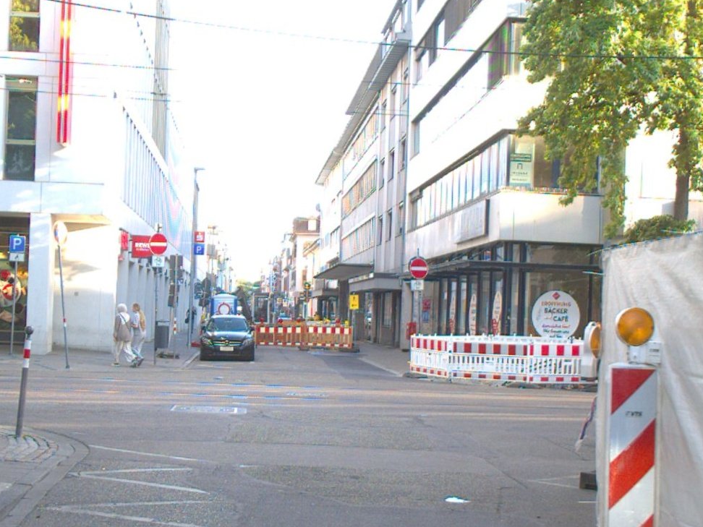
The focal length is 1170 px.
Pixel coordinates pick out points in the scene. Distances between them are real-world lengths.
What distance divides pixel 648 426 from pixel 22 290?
31.8 m

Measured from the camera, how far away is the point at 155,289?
54.8 meters

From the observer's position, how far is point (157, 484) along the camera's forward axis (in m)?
10.2

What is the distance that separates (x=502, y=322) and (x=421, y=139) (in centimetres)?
1827

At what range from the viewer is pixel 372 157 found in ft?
232

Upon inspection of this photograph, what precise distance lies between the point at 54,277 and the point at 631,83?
16.5 meters

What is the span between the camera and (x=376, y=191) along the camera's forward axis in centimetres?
6612

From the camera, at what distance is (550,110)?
2853 centimetres

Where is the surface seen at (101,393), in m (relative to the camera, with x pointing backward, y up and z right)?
(-20.99, -2.26, -4.56)

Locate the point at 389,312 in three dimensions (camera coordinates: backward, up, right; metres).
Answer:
(-58.48, -2.35, 1.89)

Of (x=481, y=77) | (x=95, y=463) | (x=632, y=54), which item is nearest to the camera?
(x=95, y=463)

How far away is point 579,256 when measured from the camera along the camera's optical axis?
40503mm

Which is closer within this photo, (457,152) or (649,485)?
(649,485)

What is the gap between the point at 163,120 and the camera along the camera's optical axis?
5546 cm

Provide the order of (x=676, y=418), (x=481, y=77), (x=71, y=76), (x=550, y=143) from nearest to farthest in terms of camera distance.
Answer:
(x=676, y=418) → (x=550, y=143) → (x=71, y=76) → (x=481, y=77)

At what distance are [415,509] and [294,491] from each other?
1.33 metres

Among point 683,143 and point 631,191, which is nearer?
point 683,143

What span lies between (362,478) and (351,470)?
590 mm

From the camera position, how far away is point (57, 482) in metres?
10.1

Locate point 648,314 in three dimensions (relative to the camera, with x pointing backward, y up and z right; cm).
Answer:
(-686, -28, 171)

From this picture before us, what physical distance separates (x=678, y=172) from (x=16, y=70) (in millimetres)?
17957

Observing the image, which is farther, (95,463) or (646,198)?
(646,198)

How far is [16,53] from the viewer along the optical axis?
32723 mm
